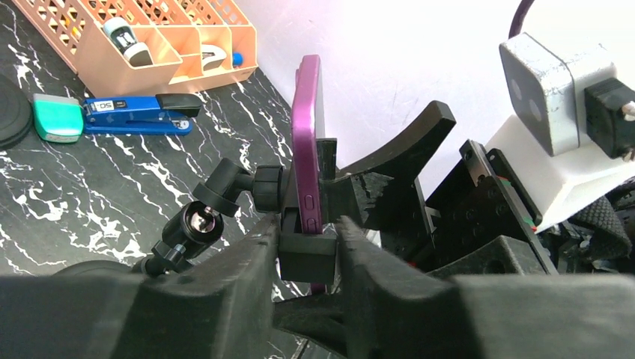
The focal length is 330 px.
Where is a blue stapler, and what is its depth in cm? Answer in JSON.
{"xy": [135, 115], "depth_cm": 41.7}
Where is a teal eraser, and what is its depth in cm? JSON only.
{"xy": [58, 114], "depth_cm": 35.9}
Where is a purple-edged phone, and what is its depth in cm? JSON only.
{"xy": [307, 111], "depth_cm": 11.3}
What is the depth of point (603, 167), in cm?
12.2
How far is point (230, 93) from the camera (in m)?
0.631
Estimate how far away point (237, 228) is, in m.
0.481
